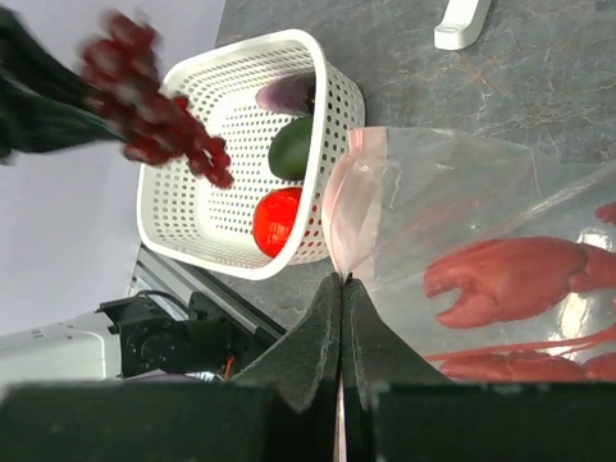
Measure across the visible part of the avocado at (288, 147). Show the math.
True span ~ 5.9 cm
Opposite edges: (285, 179), (292, 120)
Span in pixels = sqrt((292 - 285)**2 + (179 - 120)**2) = 59 px
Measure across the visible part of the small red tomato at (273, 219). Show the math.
True span ~ 6.8 cm
Opposite edges: (262, 252), (284, 188)
Span in pixels = sqrt((284 - 262)**2 + (252 - 188)**2) = 68 px
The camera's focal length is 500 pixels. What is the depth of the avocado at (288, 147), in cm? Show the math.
Depth = focal length * true span / span in pixels = 500 * 5.9 / 59 = 50.0 cm
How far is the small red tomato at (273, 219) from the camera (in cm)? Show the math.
Depth = focal length * true span / span in pixels = 500 * 6.8 / 68 = 50.0 cm
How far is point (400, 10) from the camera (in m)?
0.496
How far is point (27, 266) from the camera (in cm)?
74.3
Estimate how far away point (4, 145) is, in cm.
37.5
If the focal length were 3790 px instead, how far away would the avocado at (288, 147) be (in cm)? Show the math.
Depth = focal length * true span / span in pixels = 3790 * 5.9 / 59 = 379.0 cm
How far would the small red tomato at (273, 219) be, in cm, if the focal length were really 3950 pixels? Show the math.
Depth = focal length * true span / span in pixels = 3950 * 6.8 / 68 = 395.0 cm
